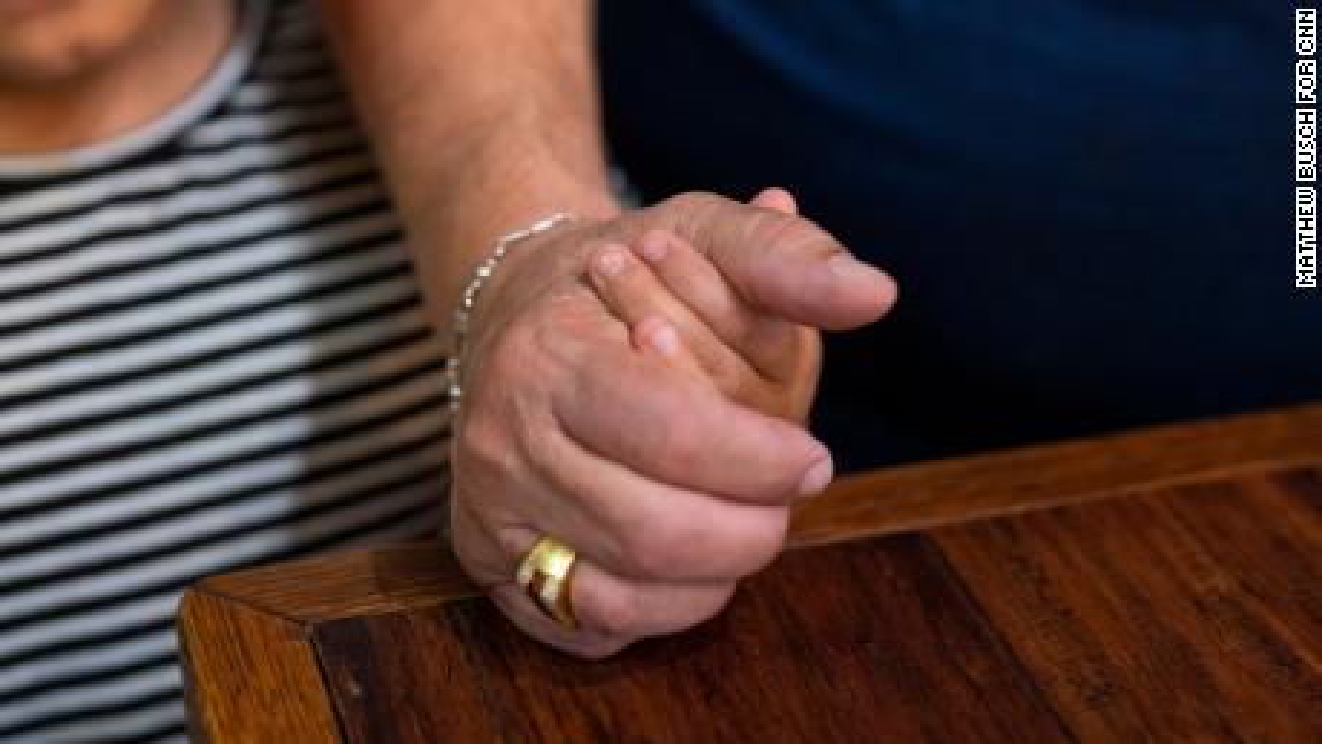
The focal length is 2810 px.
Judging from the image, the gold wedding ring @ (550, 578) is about 2.1 centimeters long.
